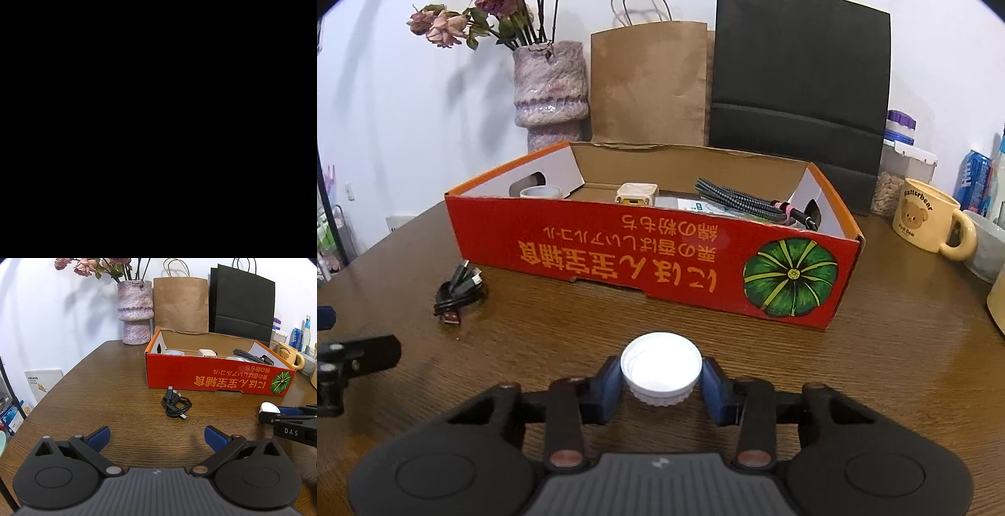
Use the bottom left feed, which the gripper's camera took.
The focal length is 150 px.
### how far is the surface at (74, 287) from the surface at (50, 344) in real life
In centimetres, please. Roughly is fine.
The real-world distance between the surface at (50, 344) and the surface at (74, 287) is approximately 36 cm.

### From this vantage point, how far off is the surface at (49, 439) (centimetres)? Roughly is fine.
From where the picture was taken, the surface at (49, 439) is about 7 cm away.

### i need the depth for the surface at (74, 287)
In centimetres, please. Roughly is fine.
The distance from the camera to the surface at (74, 287) is 49 cm.

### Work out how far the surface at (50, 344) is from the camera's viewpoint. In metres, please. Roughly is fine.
Looking through the camera, the surface at (50, 344) is about 0.66 m away.

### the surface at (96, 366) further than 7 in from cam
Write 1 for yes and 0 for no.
1

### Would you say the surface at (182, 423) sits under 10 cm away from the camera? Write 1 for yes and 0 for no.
0

